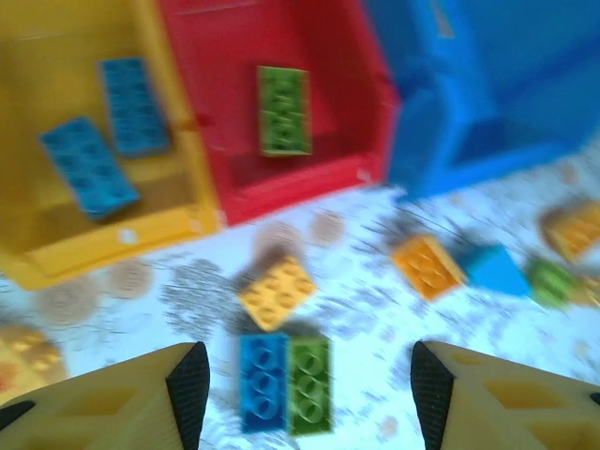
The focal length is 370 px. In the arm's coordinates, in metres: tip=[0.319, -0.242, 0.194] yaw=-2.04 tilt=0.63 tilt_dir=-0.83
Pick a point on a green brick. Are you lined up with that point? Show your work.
Green brick: at (309, 396)
Spot straight below the gripper: (250, 307)
Gap right in the image ≈ 0.040 m
Gap up in the image ≈ -0.061 m
Image right, in the arm's axes = (cos(yaw), sin(yaw)) = (cos(-2.04), sin(-2.04)) = (-0.452, -0.892)
Image up, in the arm's axes = (-sin(yaw), cos(yaw)) = (0.892, -0.452)
Move = gap right × image right + gap up × image up = 0.040 × (-0.452, -0.892) + (-0.061) × (0.892, -0.452) = (-0.072, -0.008) m
New position = tip + move = (0.319, -0.242) + (-0.072, -0.008) = (0.247, -0.250) m
Distance to move = √((-0.072)² + (-0.008)²) = 0.072 m
Lined up (within 0.02 m)? 0.072 ≥ 0.02, so no
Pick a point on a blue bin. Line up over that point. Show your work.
Blue bin: at (497, 77)
Spot straight below the gripper: (250, 307)
Gap right in the image ≈ 0.215 m
Gap up in the image ≈ 0.190 m
Image right, in the arm's axes = (cos(yaw), sin(yaw)) = (cos(-2.04), sin(-2.04)) = (-0.452, -0.892)
Image up, in the arm's axes = (-sin(yaw), cos(yaw)) = (0.892, -0.452)
Move = gap right × image right + gap up × image up = 0.215 × (-0.452, -0.892) + 0.190 × (0.892, -0.452) = (0.072, -0.278) m
New position = tip + move = (0.319, -0.242) + (0.072, -0.278) = (0.391, -0.520) m
Distance to move = √(0.072² + (-0.278)²) = 0.287 m
Lined up before the move (within 0.02 m)? 0.287 ≥ 0.02, so no
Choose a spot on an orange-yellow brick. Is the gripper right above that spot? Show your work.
Orange-yellow brick: at (429, 269)
Spot straight below the gripper: (250, 307)
Gap right in the image ≈ 0.134 m
Gap up in the image ≈ 0.023 m
Image right, in the arm's axes = (cos(yaw), sin(yaw)) = (cos(-2.04), sin(-2.04)) = (-0.452, -0.892)
Image up, in the arm's axes = (-sin(yaw), cos(yaw)) = (0.892, -0.452)
Move = gap right × image right + gap up × image up = 0.134 × (-0.452, -0.892) + 0.023 × (0.892, -0.452) = (-0.040, -0.130) m
New position = tip + move = (0.319, -0.242) + (-0.040, -0.130) = (0.279, -0.372) m
Distance to move = √((-0.040)² + (-0.130)²) = 0.136 m
Lined up (within 0.02 m)? 0.136 ≥ 0.02, so no
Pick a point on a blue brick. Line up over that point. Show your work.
Blue brick: at (76, 147)
Spot straight below the gripper: (250, 307)
Gap right in the image ≈ -0.112 m
Gap up in the image ≈ 0.104 m
Image right, in the arm's axes = (cos(yaw), sin(yaw)) = (cos(-2.04), sin(-2.04)) = (-0.452, -0.892)
Image up, in the arm's axes = (-sin(yaw), cos(yaw)) = (0.892, -0.452)
Move = gap right × image right + gap up × image up = -0.112 × (-0.452, -0.892) + 0.104 × (0.892, -0.452) = (0.143, 0.053) m
New position = tip + move = (0.319, -0.242) + (0.143, 0.053) = (0.462, -0.189) m
Distance to move = √(0.143² + 0.053²) = 0.153 m
Lined up before the move (within 0.02 m)? 0.153 ≥ 0.02, so no
